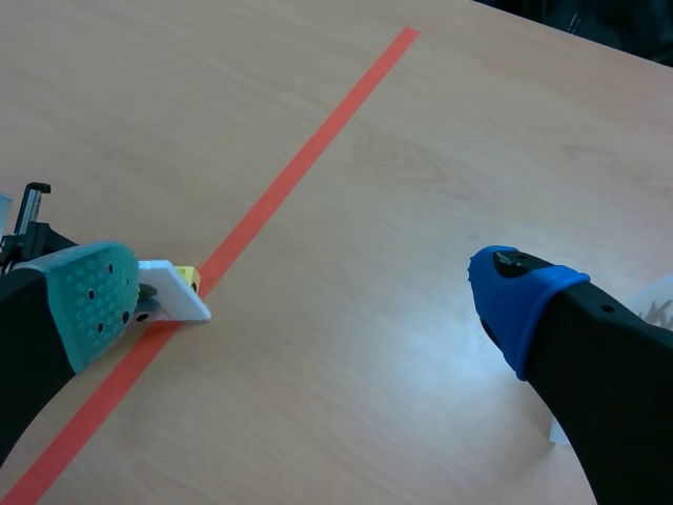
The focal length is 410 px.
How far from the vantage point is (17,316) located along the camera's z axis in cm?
7.3

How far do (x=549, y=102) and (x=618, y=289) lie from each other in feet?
0.726

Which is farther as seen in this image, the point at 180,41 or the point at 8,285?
the point at 180,41

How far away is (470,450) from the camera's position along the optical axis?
290 mm

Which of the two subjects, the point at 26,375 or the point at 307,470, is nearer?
the point at 26,375

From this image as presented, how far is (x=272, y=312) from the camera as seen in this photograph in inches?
13.03

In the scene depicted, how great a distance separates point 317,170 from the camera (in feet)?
1.303

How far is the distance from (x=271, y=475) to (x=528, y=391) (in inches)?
7.78

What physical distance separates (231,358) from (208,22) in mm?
415

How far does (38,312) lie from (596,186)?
0.451 m

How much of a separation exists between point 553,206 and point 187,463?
0.375 metres

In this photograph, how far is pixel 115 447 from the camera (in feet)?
0.925

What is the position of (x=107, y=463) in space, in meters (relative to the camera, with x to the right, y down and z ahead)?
(-0.161, 0.146, 0.277)

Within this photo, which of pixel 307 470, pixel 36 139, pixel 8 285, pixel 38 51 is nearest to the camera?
pixel 8 285

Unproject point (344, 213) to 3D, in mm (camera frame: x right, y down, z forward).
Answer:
(1, -34, 377)

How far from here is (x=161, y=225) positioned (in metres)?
0.365

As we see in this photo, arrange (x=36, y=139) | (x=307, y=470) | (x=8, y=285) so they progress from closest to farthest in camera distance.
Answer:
(x=8, y=285), (x=307, y=470), (x=36, y=139)

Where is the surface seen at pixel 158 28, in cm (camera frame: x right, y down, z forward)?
(-22.4, -26.8, 49.2)

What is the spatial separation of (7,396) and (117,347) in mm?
270

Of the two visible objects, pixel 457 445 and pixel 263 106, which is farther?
pixel 263 106

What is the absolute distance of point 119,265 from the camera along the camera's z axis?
0.330 ft

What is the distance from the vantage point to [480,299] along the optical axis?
0.104 m

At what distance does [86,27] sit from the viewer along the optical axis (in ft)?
1.611
